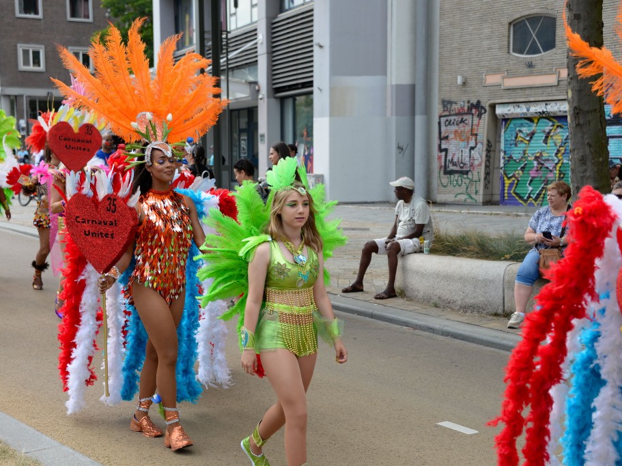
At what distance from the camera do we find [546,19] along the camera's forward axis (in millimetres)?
18020

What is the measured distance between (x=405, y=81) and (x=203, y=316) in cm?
1704

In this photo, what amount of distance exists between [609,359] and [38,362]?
4902 mm

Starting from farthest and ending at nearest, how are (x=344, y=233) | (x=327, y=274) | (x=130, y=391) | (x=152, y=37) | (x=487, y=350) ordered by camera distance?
(x=152, y=37)
(x=344, y=233)
(x=487, y=350)
(x=130, y=391)
(x=327, y=274)

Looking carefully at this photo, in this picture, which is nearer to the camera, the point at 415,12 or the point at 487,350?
the point at 487,350

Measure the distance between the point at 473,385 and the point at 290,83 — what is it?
19.4 meters

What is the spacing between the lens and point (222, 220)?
3.96 metres

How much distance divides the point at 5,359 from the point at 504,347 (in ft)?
14.7

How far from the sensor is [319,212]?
4129 millimetres

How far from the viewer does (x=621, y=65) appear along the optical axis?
9.78ft

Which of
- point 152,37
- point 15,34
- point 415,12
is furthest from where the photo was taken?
point 15,34

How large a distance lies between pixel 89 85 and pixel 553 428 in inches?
142

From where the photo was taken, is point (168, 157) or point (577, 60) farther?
point (577, 60)

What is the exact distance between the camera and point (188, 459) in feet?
14.0

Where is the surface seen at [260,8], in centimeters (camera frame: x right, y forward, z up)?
(-171, 2494, 760)

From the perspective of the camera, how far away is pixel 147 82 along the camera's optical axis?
5.03 m

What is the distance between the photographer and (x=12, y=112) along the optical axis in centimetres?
5045

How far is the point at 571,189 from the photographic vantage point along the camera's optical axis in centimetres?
766

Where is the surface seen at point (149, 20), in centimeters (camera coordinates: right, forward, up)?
(-838, 3830, 1108)

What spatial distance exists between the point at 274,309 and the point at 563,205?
177 inches

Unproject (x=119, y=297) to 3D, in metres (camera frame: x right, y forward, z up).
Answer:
(-1.31, 5.06, -0.44)

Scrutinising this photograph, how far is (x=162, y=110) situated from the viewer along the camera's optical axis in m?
4.91
